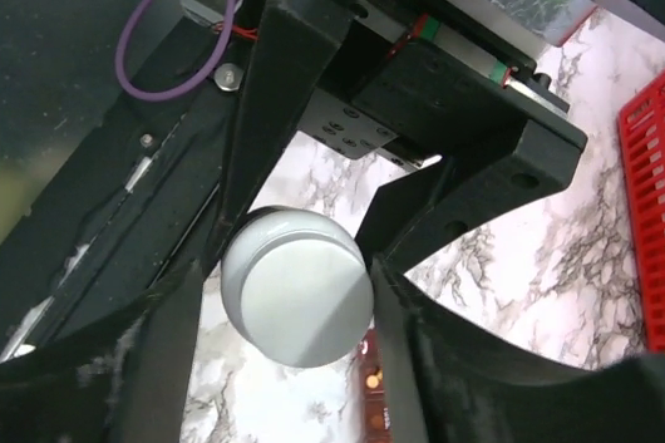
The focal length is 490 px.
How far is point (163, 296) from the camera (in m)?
0.12
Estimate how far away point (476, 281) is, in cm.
46.2
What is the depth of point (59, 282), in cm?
40.7
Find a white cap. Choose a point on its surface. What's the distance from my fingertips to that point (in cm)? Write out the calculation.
Where the fingertips would meet: pixel (285, 276), depth: about 14.9 cm
White cap: pixel (297, 296), depth: about 14.0 cm
Ahead = object depth - fingertip depth = 14.0 - 14.9 = -0.9 cm
Right of the fingertips: about 0.4 cm
Down from the fingertips: about 0.5 cm
Total distance = sqrt(ahead^2 + right^2 + down^2) = sqrt((-0.9)^2 + 0.4^2 + 0.5^2) = 1.1 cm
